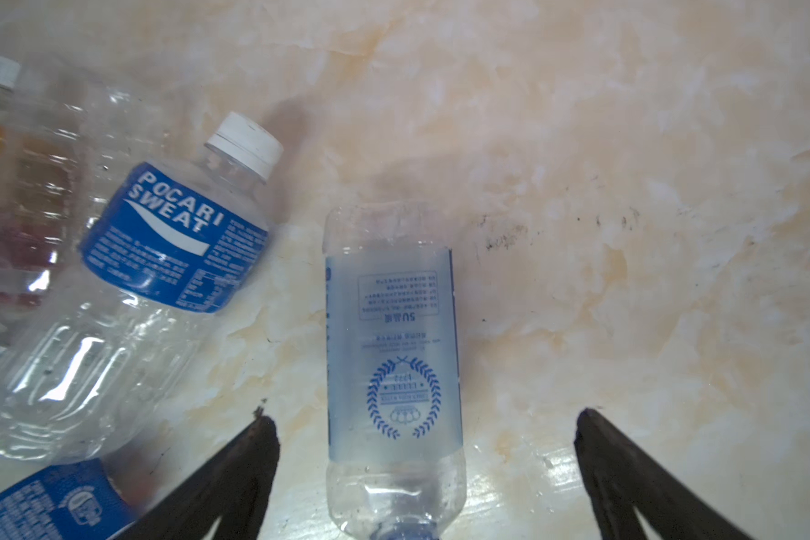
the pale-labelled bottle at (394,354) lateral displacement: left 1 cm
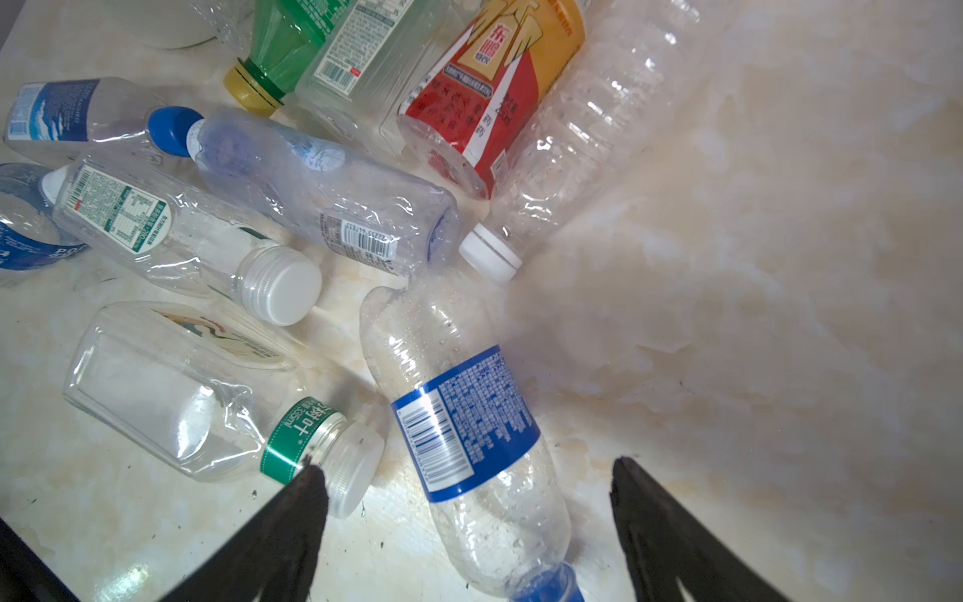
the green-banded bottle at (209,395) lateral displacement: left 12 cm
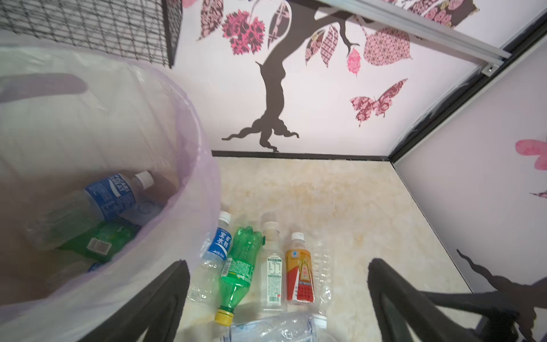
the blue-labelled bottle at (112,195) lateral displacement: left 27 cm
